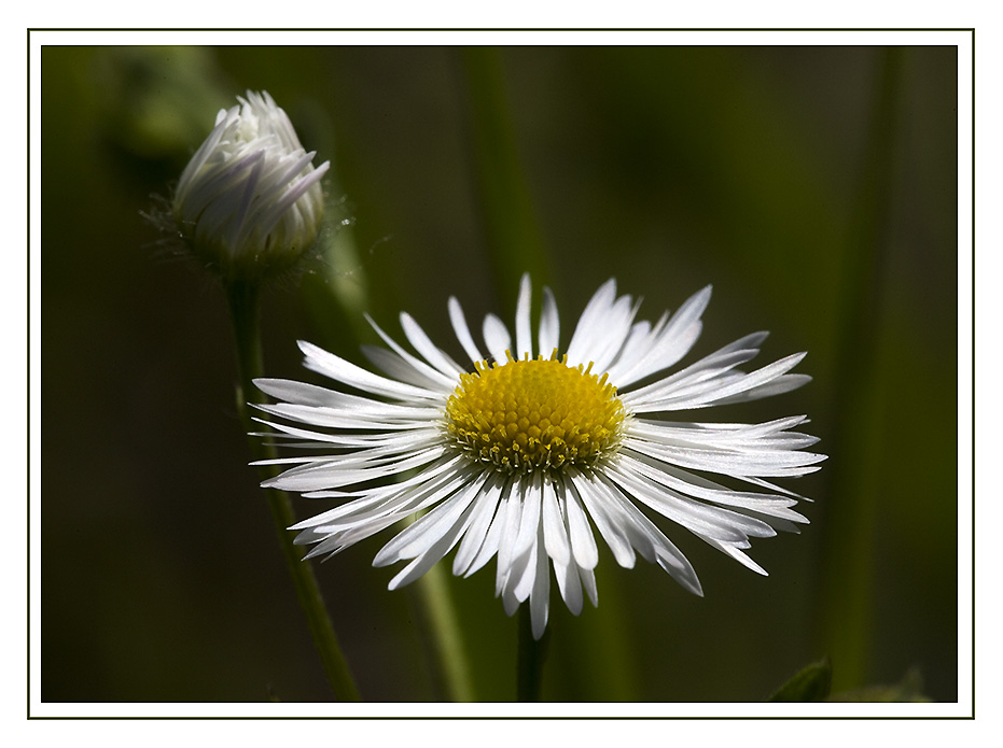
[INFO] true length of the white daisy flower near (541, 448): 0.8 inches.
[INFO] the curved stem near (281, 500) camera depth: 2.1 inches.
